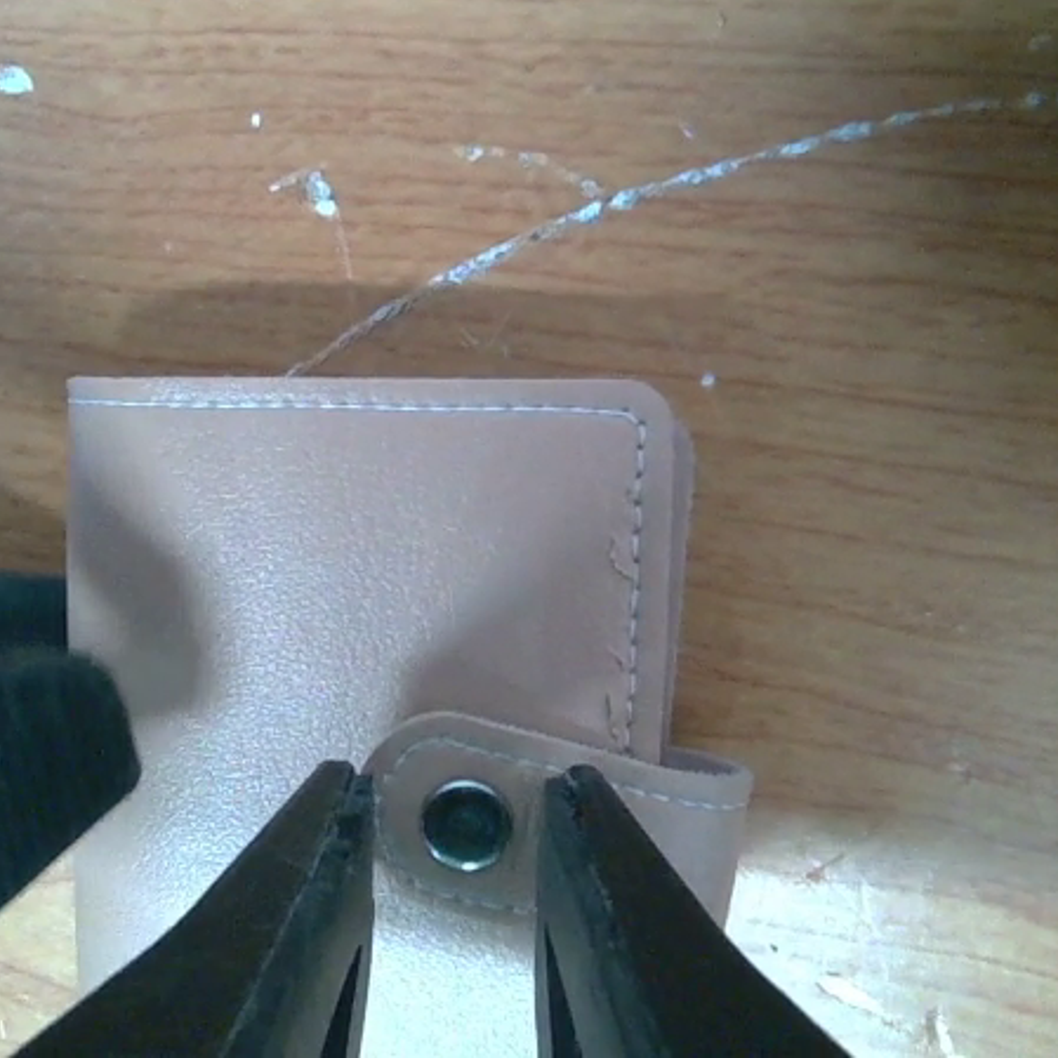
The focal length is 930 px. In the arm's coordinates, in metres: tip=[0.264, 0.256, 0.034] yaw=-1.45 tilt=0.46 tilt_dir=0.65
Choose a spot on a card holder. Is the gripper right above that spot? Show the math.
Card holder: at (413, 580)
Spot straight below the gripper: (469, 796)
Offset right in the image ~ -0.007 m
Offset up in the image ~ 0.022 m
Image right, in the arm's axes = (cos(yaw), sin(yaw)) = (cos(-1.45), sin(-1.45)) = (0.121, -0.993)
Image up, in the arm's axes = (-sin(yaw), cos(yaw)) = (0.993, 0.121)
Move = offset right * image right + offset up * image up = -0.007 * (0.121, -0.993) + 0.022 * (0.993, 0.121) = (0.021, 0.010) m
Goal = tip + move = (0.264, 0.256) + (0.021, 0.010) = (0.285, 0.266) m
Distance to move = sqrt(0.021**2 + 0.010**2) = 0.023 m
Lined up (within 0.02 m)? 0.023 >= 0.02, so no
